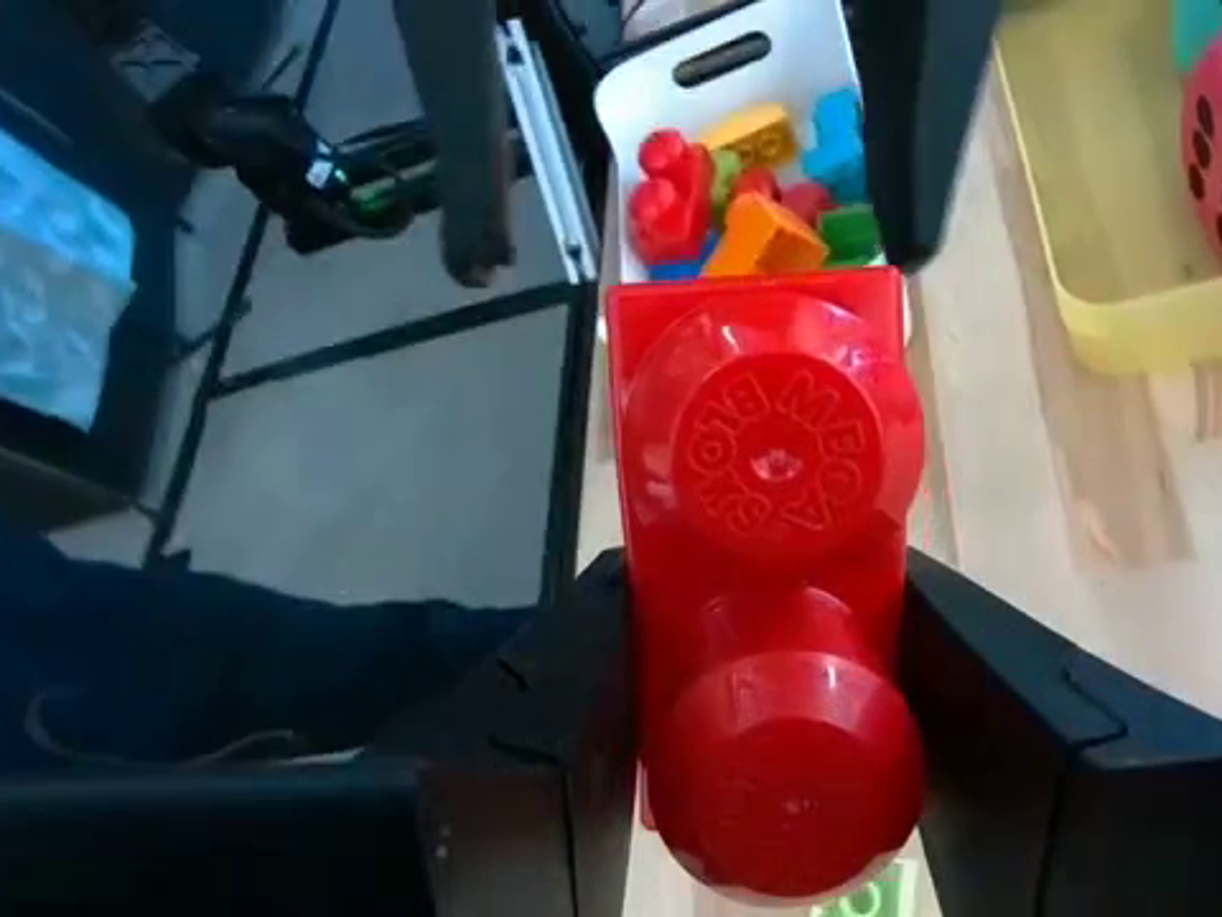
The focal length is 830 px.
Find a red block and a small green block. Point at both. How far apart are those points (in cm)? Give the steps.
Red block: at (770, 431), depth ~ 7.0 cm
Small green block: at (849, 230), depth ~ 39.1 cm
Difference across the image ~ 12.2 cm
Depth difference = 39.1 - 7.0 = 32.1 cm
Straight-line distance = sqrt(difference across the image**2 + depth difference**2) = sqrt(12.2**2 + 32.1**2) = 34.3 cm
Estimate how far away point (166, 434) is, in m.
2.162
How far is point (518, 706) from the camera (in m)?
0.066
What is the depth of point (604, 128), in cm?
48.0
